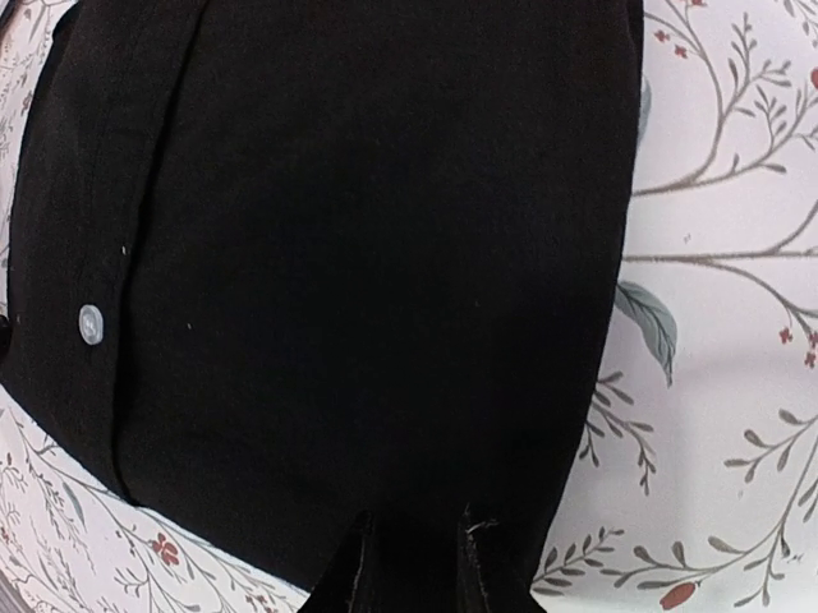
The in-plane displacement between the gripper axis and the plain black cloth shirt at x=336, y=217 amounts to 0.8 inches to the left and 2.4 inches up.
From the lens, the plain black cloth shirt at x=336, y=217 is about 4.2 inches away.
